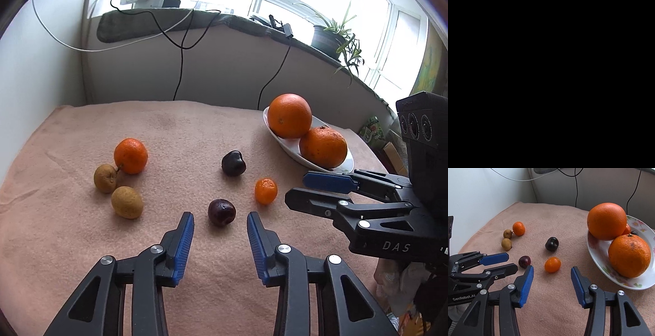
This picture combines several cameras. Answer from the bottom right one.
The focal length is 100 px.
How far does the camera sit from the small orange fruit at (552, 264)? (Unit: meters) 0.153 m
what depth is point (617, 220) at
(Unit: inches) 4.4 in
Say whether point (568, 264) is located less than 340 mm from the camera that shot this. Yes
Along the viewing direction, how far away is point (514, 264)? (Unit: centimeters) 13.9 cm
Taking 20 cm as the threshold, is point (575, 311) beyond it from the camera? No
